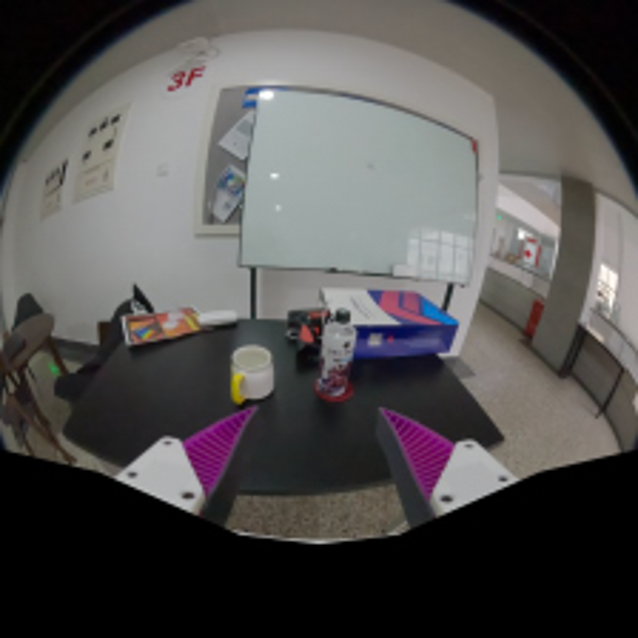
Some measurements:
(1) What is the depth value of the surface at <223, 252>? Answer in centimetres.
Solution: about 139.9 cm
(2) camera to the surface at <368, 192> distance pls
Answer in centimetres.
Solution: about 99.5 cm
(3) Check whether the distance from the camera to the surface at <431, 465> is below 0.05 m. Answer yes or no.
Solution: no
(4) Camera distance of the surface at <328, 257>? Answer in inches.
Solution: about 42.3 in
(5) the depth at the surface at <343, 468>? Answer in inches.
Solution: about 14.3 in
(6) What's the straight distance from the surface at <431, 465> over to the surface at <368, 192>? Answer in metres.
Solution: about 1.118 m
